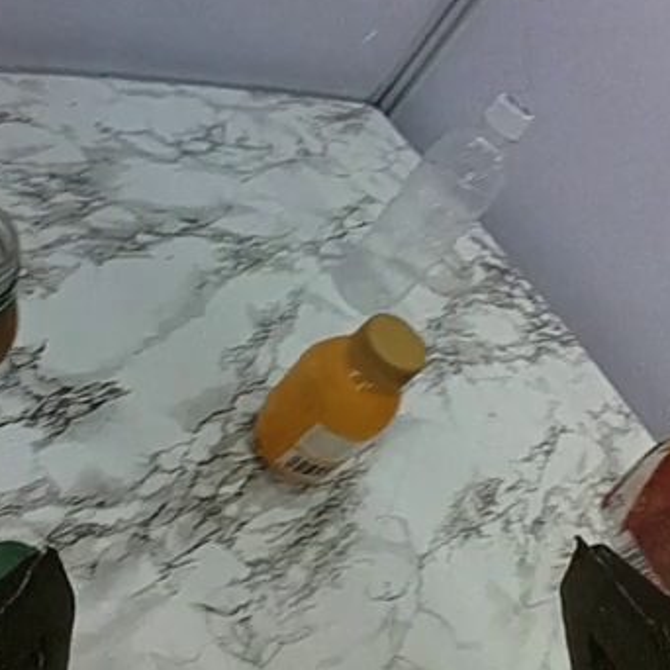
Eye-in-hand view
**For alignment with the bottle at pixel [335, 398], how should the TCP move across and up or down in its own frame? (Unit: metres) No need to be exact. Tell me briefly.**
It's 0.01 m right and 0.13 m down.

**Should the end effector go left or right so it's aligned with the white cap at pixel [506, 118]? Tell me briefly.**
Confirmed: right.

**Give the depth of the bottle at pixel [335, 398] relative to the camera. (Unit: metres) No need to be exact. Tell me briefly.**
Its depth is about 0.35 m.

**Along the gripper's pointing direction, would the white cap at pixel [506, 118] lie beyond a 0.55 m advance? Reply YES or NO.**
NO

